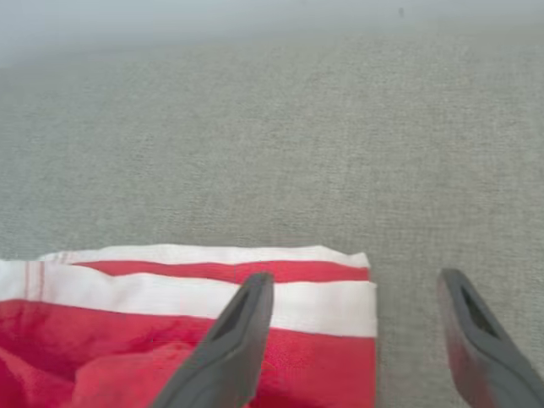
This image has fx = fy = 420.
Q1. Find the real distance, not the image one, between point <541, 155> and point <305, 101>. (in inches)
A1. About 5.7 in apart.

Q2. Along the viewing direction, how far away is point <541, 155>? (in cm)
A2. Estimated at 18.4 cm.

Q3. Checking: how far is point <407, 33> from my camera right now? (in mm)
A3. Roughly 269 mm.

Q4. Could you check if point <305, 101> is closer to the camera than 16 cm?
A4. Nope

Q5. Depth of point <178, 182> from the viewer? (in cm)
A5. 28.1 cm.

